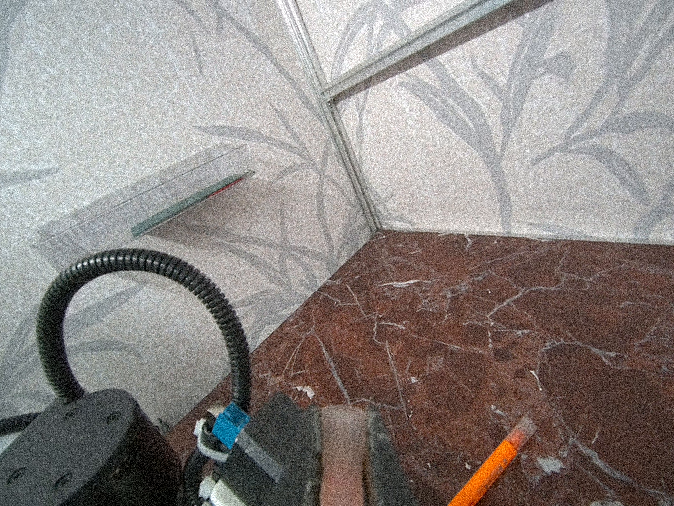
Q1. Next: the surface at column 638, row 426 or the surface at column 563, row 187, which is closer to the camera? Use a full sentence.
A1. Looking at the surface at column 638, row 426 and the surface at column 563, row 187, the camera sits closer to the surface at column 638, row 426.

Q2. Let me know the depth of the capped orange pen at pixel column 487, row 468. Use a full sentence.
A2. The capped orange pen at pixel column 487, row 468 sits 29.1 cm from the camera.

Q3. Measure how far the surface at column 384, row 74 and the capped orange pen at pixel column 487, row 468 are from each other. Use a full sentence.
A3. The actual distance between the surface at column 384, row 74 and the capped orange pen at pixel column 487, row 468 is close to 67.2 cm.

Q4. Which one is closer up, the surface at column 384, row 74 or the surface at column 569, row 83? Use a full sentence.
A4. Of the surface at column 384, row 74 and the surface at column 569, row 83, the shallower in depth is the surface at column 569, row 83.

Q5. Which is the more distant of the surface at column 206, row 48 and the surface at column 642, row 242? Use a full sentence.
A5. Out of the surface at column 206, row 48 and the surface at column 642, row 242, the one further from the camera is the surface at column 206, row 48.

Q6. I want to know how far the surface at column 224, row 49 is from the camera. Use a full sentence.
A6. The surface at column 224, row 49 lies at roughly 62.8 cm from the camera.

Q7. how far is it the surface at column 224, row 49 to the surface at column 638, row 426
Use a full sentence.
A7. The distance separating the surface at column 224, row 49 and the surface at column 638, row 426 is roughly 86.7 cm.

